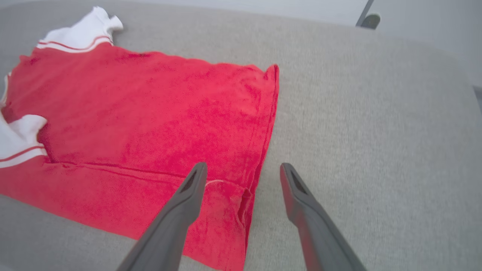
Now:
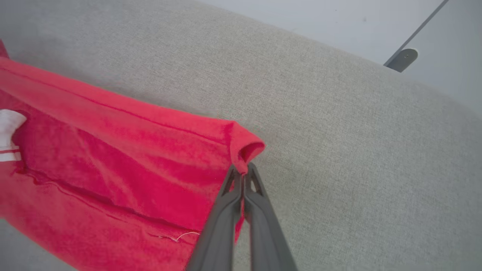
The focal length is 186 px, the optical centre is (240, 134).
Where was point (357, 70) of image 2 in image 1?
[327, 30]
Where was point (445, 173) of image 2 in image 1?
[423, 93]
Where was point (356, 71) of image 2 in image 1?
[327, 30]
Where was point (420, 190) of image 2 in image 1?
[404, 109]
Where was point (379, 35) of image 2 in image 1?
[342, 7]
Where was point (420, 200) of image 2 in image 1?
[406, 117]
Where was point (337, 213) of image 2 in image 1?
[336, 138]
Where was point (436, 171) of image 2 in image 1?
[414, 93]
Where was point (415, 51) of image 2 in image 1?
[377, 16]
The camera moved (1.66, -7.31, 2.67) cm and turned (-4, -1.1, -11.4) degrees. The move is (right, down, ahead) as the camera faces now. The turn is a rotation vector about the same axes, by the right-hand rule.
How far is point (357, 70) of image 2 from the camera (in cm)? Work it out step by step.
In image 1: (327, 30)
Lens distortion: small
With the camera's turn undone = (327, 30) rotated by (4, 1.1, 11.4) degrees = (356, 32)
Disparity in y = 32 - 70 = -38 px
Pixels from centre = 32 - 134 = -102 px
Depth = (focal length × move down - pixels from centre × move ahead) / disparity = (186 × (-7.31) - (-102) × 2.67) / (-38) = (-1359.66 - (-272.34)) / (-38) = -1087.32 / (-38) = 28.6 cm
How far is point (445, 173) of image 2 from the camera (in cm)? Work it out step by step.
In image 1: (423, 93)
Lens distortion: too large to triangulate
Depth ≈ 22.6 cm
